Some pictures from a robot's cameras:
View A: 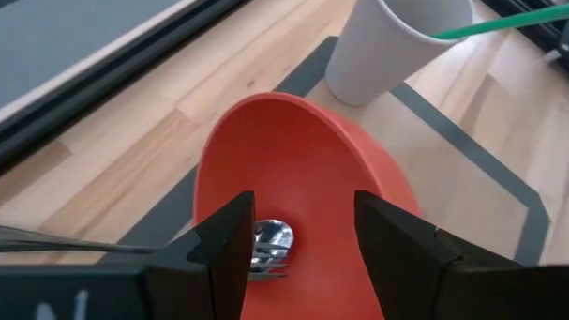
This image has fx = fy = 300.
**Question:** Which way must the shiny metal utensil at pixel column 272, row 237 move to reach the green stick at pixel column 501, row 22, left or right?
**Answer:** right

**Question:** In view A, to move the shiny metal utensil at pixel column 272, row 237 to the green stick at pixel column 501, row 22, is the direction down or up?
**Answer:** up

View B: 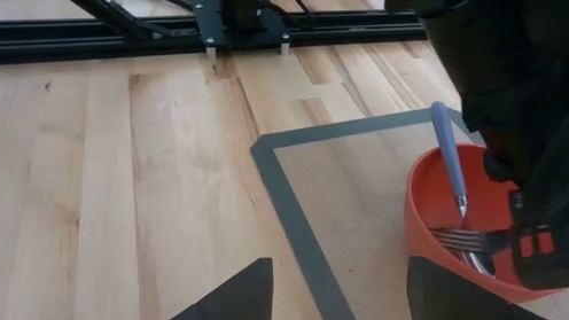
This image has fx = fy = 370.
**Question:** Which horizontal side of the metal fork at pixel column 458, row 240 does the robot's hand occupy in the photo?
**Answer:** left

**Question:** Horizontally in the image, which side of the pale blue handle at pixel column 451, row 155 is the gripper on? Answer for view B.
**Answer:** left

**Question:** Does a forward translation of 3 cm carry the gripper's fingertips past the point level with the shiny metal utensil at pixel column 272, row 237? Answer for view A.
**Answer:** no

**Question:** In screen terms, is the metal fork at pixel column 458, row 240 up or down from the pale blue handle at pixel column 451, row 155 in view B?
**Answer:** down

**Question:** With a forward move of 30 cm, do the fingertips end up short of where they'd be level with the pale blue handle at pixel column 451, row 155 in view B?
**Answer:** no

